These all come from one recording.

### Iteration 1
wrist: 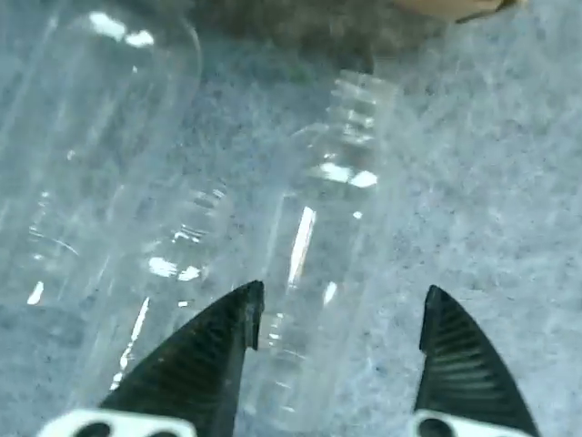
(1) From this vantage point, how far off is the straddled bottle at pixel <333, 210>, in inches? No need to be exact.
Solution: 6

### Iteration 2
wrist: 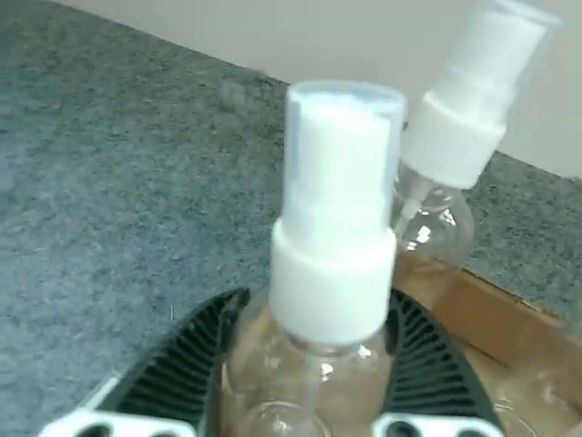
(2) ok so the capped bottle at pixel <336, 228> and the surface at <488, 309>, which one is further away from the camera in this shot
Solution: surface at <488, 309>
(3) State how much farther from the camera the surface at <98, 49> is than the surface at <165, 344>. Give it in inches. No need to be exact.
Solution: 10
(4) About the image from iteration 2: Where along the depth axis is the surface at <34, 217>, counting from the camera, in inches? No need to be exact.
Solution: 9
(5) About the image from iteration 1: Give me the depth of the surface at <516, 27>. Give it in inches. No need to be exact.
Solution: 5
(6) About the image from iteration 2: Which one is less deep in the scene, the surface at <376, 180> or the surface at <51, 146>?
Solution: surface at <376, 180>
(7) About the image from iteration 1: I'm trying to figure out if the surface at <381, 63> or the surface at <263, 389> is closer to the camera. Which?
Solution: surface at <381, 63>
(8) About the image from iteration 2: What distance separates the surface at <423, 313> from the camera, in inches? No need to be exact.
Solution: 4
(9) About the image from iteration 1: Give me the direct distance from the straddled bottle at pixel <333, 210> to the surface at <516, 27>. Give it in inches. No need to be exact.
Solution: 3
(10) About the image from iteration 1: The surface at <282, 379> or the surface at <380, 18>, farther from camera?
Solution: surface at <282, 379>
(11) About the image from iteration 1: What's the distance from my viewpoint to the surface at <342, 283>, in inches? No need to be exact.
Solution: 6
